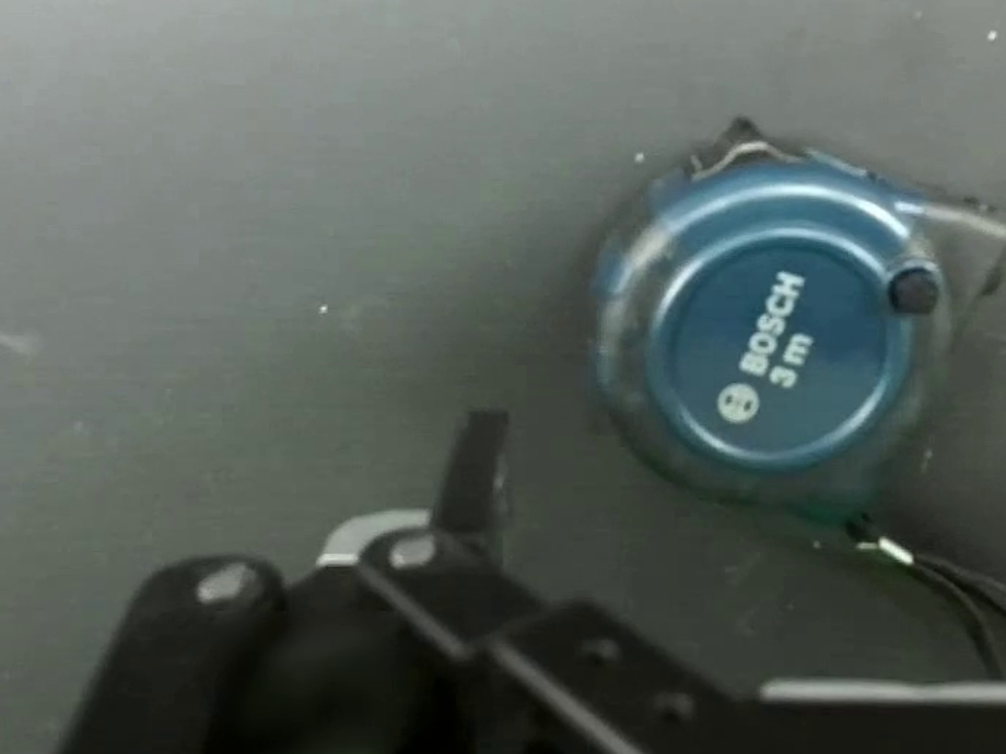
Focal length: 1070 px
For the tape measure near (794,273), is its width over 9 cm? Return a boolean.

False

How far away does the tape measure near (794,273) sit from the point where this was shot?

17.3 cm

